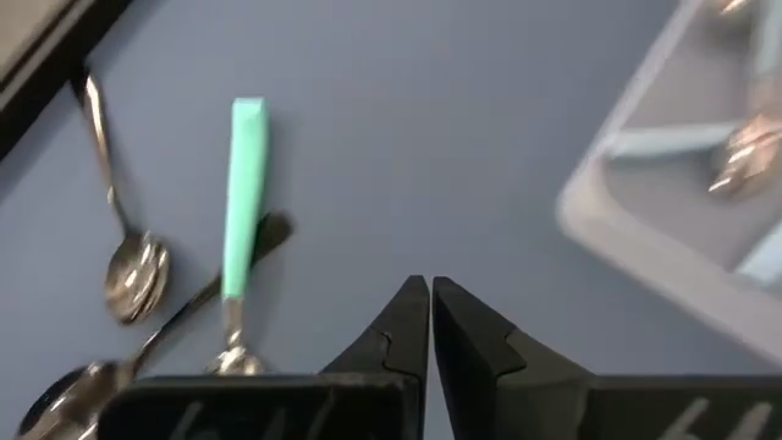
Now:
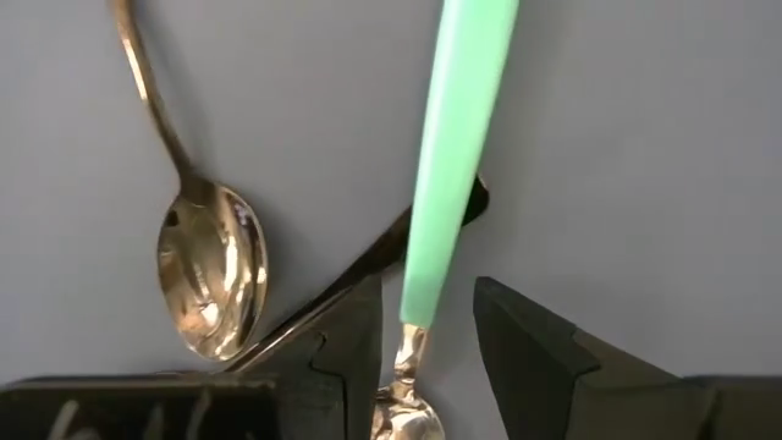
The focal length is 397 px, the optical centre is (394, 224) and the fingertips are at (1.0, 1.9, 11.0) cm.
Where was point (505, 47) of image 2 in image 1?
[265, 148]
